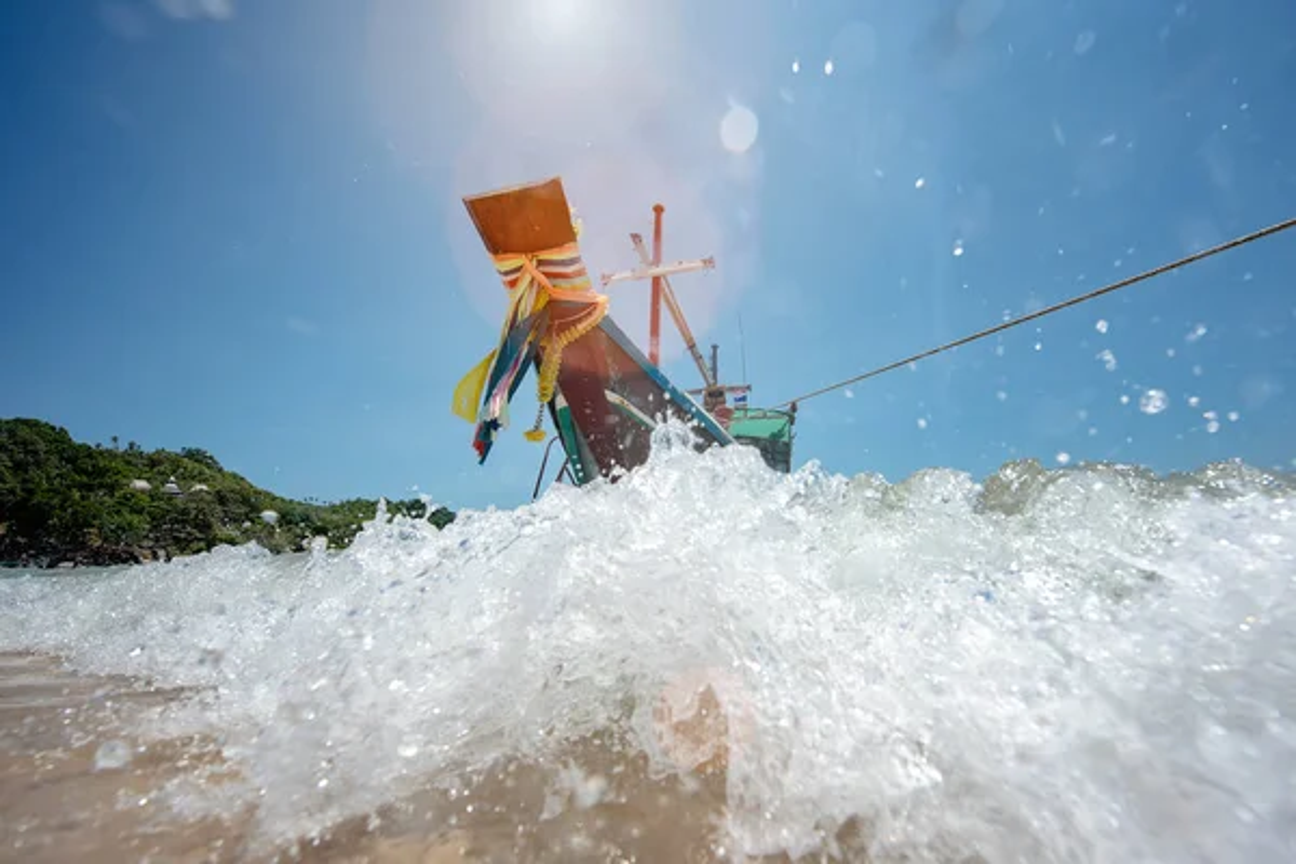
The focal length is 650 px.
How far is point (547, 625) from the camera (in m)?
1.434
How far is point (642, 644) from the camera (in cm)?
140.0
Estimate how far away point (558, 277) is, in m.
3.817
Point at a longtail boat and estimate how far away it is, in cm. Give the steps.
Pixel: (592, 351)
Opposite edges: (467, 208), (787, 467)
Size in the image = √((787 - 467)² + (467 - 208)²) = 412 px
Physical size ≈ 248.5 cm
Depth = focal length · physical size / size in the image = 650 · 248.5 / 412 = 392.1 cm
